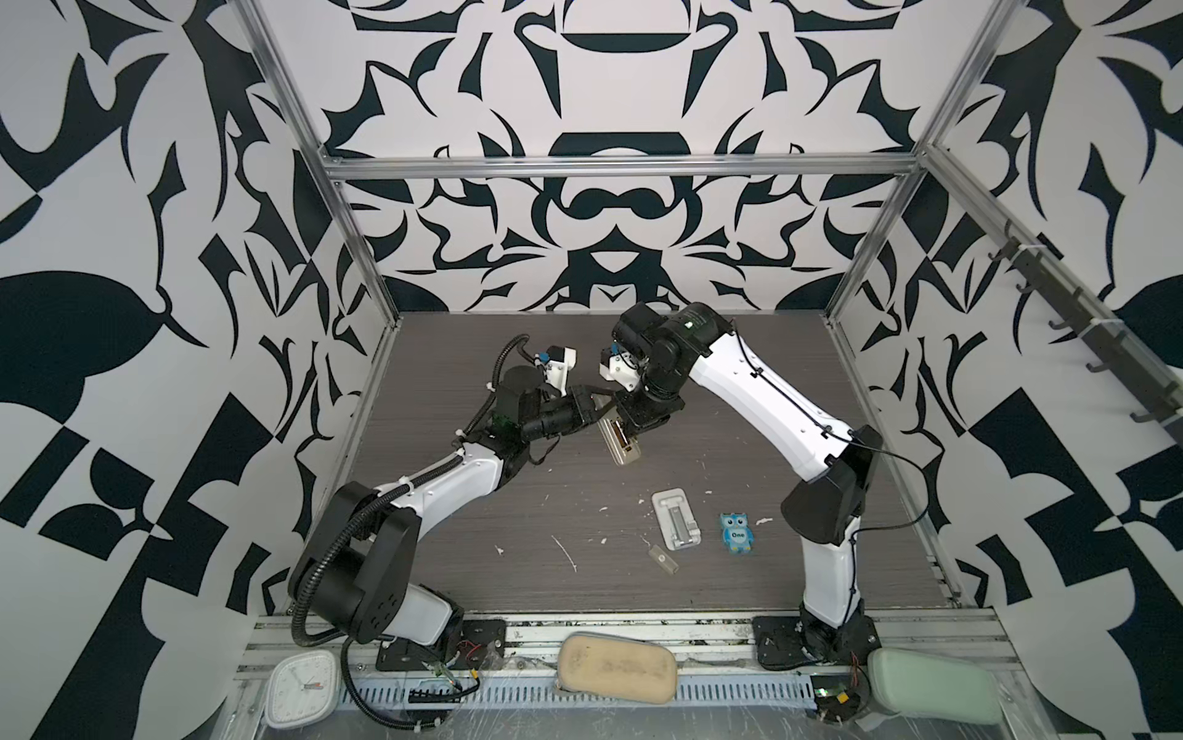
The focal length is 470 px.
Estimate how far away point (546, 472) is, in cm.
95.0
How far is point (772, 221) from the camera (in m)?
1.076
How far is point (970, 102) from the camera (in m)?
0.837
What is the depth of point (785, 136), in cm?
93.2
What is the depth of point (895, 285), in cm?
103.2
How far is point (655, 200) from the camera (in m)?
1.032
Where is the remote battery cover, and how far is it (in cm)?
(657, 553), 84.4 cm
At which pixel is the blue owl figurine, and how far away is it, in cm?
(737, 534), 85.1 cm
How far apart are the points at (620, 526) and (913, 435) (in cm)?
64.2
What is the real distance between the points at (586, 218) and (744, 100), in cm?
39.4
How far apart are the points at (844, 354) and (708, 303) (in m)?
0.368
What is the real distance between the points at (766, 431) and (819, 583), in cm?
24.8
